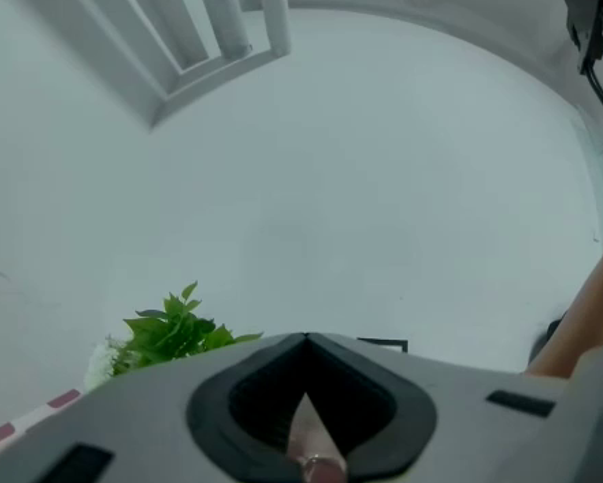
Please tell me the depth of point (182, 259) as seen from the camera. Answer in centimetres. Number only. 57.4
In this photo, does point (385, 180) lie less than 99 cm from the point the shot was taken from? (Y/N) Y
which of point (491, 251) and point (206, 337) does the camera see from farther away point (491, 251)
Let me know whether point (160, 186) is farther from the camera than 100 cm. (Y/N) N
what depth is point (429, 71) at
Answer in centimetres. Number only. 56.8
